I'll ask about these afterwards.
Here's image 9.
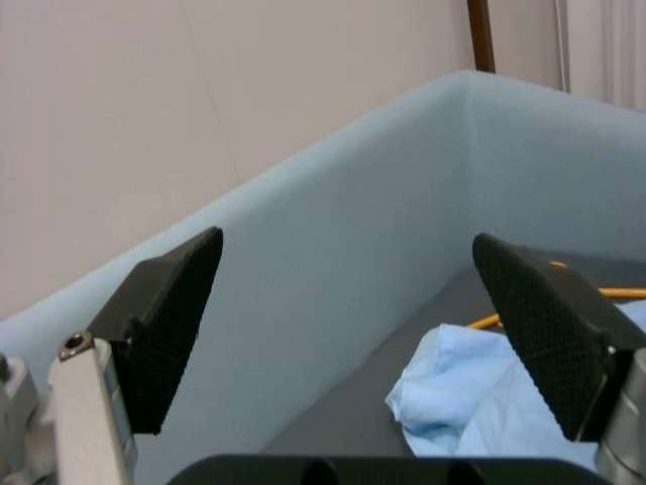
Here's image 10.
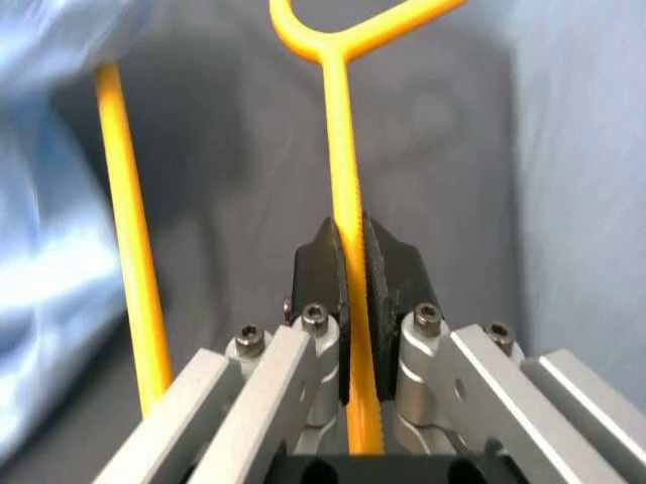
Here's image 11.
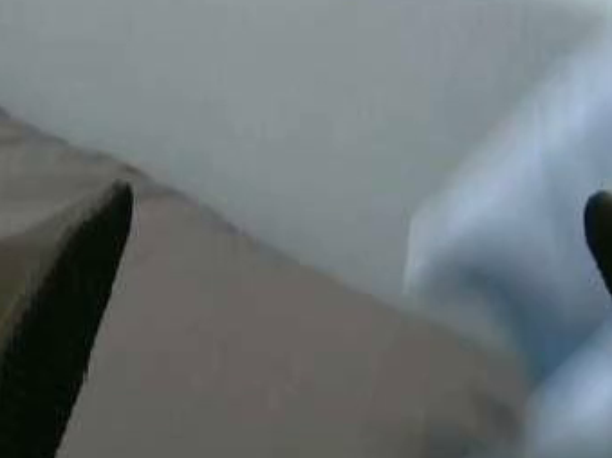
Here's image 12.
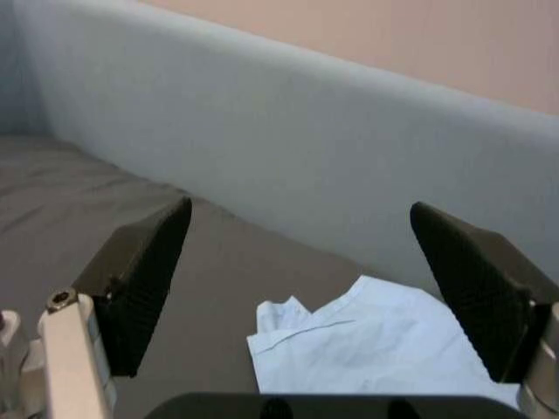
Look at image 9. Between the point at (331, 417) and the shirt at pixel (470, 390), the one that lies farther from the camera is the point at (331, 417).
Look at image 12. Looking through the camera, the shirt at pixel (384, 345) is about 486 mm away.
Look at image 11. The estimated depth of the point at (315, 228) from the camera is 797 mm.
